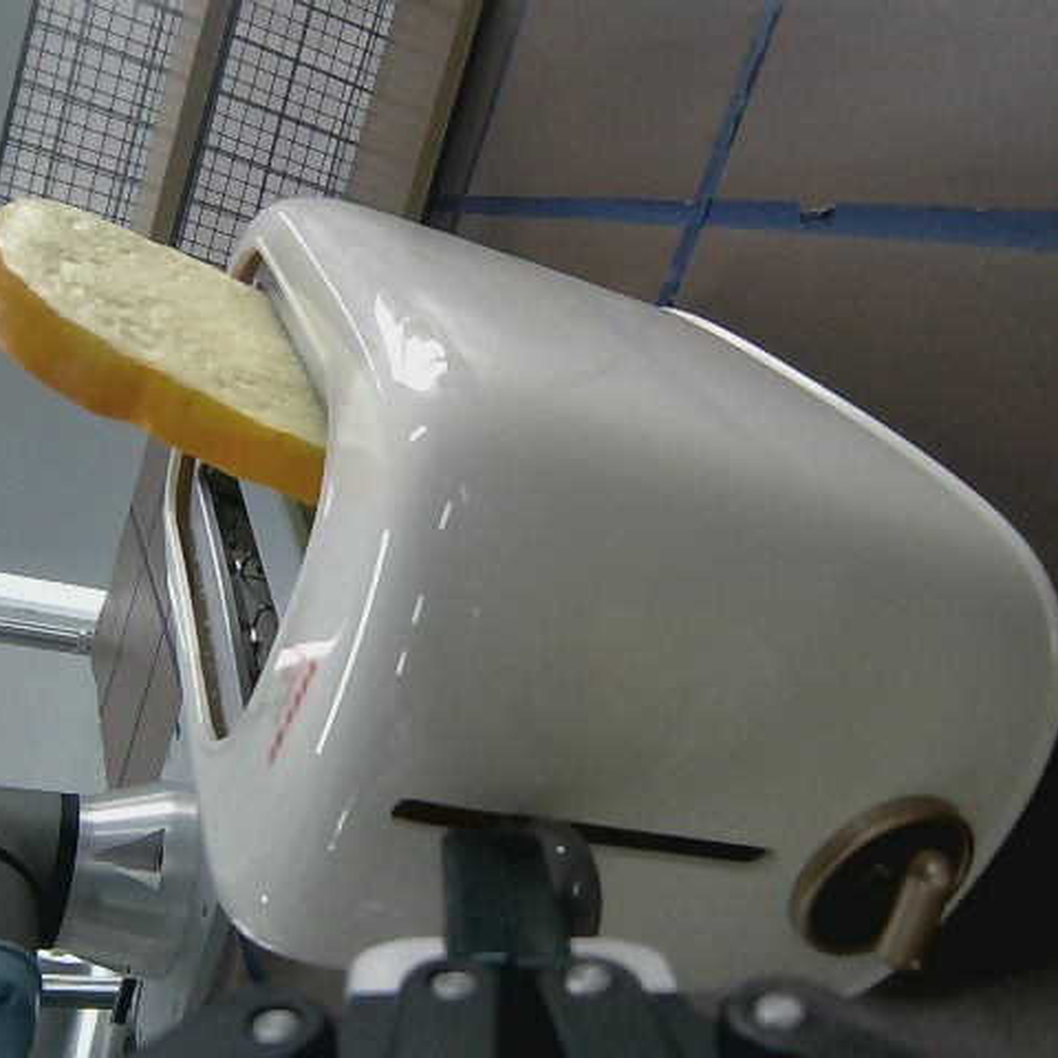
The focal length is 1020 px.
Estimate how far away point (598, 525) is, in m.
0.17
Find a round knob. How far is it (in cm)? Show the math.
Location: (873, 884)
Edge pixels: (839, 954), (923, 797)
Size in pixels = √((923 - 839)² + (954 - 797)²) = 178 px
Real size ≈ 3.7 cm
Depth = focal length × real size / size in pixels = 1020 × 3.7 / 178 = 21.2 cm
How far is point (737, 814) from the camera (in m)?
0.19
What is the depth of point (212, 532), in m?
0.29
